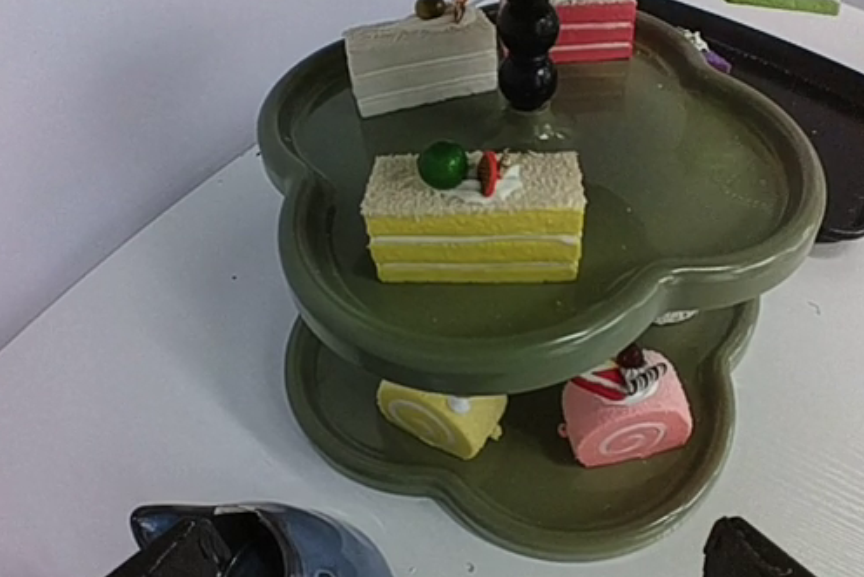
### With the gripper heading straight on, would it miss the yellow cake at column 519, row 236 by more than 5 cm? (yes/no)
No.

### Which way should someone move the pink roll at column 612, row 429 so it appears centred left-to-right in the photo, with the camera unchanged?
Left.

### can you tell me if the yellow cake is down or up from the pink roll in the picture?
Up.

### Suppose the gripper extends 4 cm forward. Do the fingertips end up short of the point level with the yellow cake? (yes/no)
Yes.

